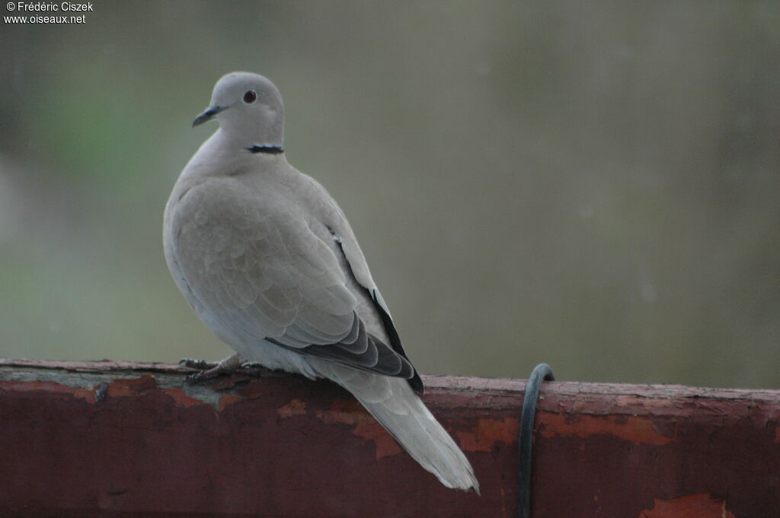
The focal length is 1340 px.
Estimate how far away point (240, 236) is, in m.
0.84
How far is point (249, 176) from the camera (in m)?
0.89
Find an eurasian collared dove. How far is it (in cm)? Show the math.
Pixel: (291, 271)
Endpoints: (194, 122), (450, 487)
Span in the image = √((450 − 194)² + (487 − 122)²) = 446 px
True span ≈ 28.0 cm
Distance from the camera = focal length × true span / span in the image = 1340 × 28.0 / 446 = 84.1 cm
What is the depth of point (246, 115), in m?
0.91
